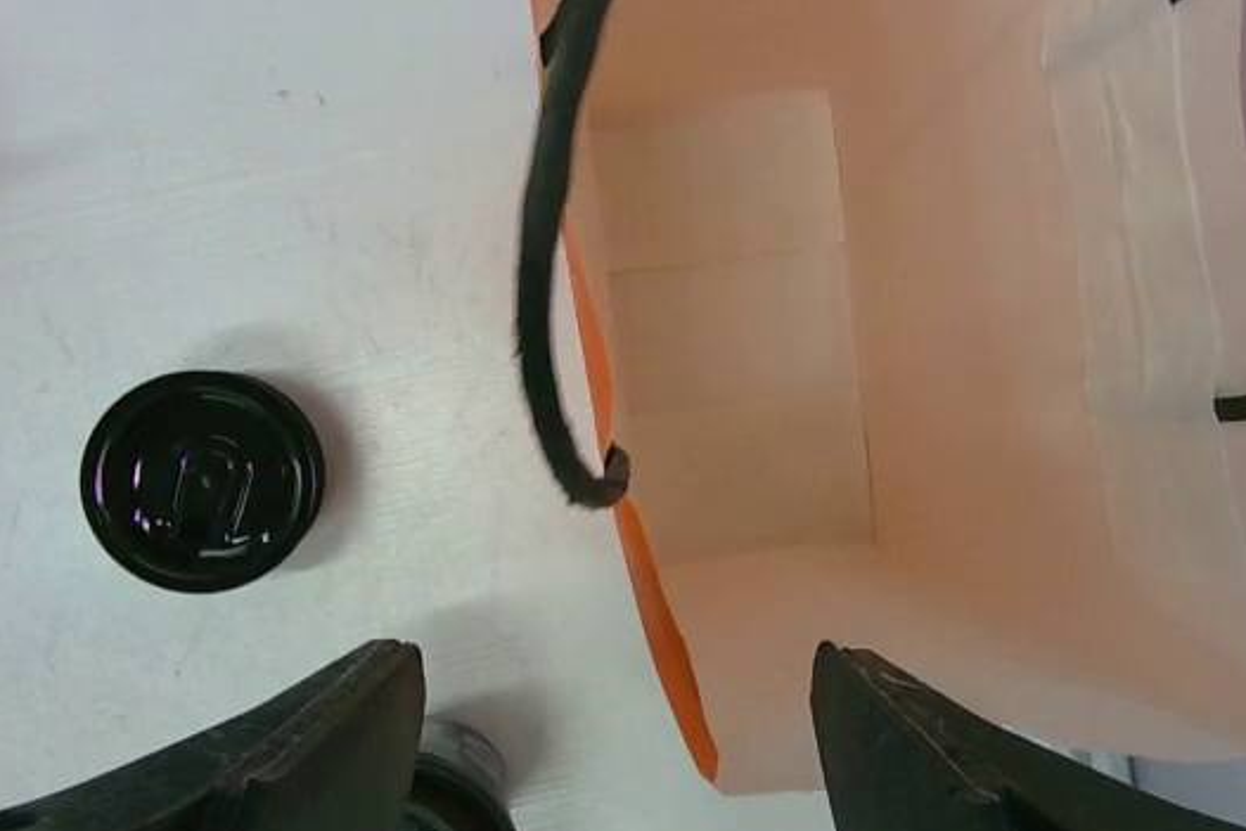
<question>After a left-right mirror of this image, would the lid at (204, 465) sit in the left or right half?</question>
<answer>right</answer>
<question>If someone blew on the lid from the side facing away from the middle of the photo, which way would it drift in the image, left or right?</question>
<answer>right</answer>
